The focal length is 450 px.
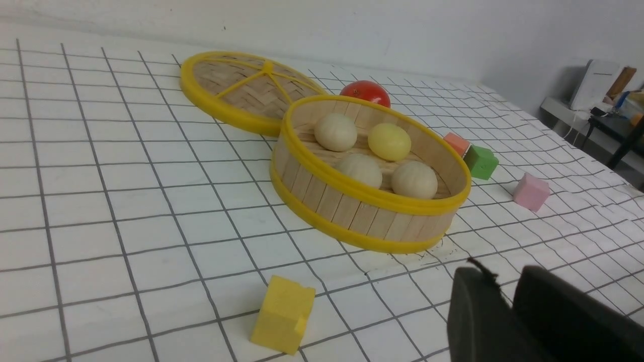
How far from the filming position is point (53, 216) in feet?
1.150

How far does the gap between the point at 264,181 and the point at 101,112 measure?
0.188m

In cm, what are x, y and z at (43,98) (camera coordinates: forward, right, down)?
(47.0, -28.8, -9.1)

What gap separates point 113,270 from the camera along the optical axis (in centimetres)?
33.1

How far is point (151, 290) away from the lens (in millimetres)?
328

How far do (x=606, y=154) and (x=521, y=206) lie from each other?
812 mm

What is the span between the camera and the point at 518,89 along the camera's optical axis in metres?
1.269

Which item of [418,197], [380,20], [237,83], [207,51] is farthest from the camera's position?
[380,20]

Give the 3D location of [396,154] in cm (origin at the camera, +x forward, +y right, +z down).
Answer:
(54.3, 8.7, -3.9)

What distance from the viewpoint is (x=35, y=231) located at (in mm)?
334

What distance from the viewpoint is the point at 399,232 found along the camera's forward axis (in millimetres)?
444

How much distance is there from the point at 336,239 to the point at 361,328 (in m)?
0.105

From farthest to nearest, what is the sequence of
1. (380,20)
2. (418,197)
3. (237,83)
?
1. (380,20)
2. (237,83)
3. (418,197)

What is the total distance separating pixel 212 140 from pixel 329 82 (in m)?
0.338

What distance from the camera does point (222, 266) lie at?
0.370 meters

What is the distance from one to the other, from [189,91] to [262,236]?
0.251 metres

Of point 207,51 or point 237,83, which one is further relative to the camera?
point 207,51

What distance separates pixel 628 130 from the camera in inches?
50.50

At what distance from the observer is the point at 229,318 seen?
332mm

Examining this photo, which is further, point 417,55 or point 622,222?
point 417,55

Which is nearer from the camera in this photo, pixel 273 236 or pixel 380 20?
pixel 273 236

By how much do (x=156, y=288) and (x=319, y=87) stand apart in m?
0.437

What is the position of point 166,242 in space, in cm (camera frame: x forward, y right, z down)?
(37.0, -12.7, 4.5)
